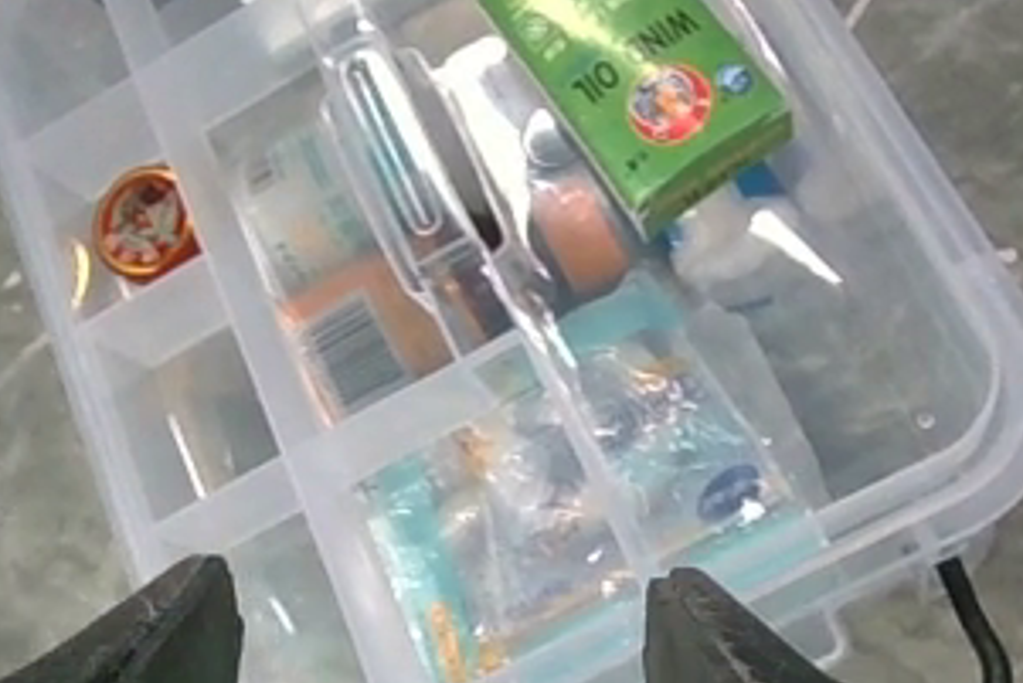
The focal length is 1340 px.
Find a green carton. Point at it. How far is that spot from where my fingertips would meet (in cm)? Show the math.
Where the fingertips would meet: pixel (463, 580), depth ≈ 14.9 cm
Green carton: pixel (674, 107), depth ≈ 23.9 cm
Forward = object depth − fingertip depth = 23.9 − 14.9 = 9.0 cm
Right of the fingertips ≈ 3.6 cm
Down from the fingertips ≈ -7.4 cm
Distance = √(forward² + right² + down²) = √(9.0² + 3.6² + (-7.4)²) = 12.2 cm
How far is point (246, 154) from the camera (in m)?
0.272
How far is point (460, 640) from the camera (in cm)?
23.2
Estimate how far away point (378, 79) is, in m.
0.266
